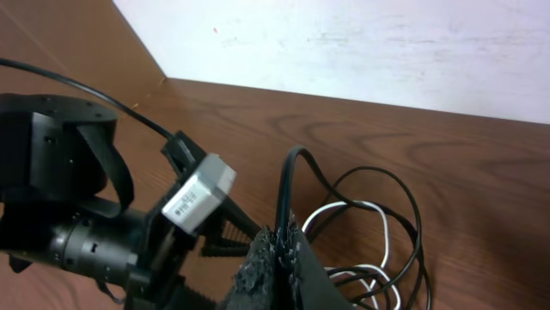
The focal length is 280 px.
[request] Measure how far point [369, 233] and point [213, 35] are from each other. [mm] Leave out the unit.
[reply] 557
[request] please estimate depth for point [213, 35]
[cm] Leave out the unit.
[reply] 67.1
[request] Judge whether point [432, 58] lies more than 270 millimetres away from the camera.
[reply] Yes
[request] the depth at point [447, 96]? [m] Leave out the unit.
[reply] 0.478
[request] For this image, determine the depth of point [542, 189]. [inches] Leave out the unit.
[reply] 14.6
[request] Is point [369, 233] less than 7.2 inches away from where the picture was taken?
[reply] No
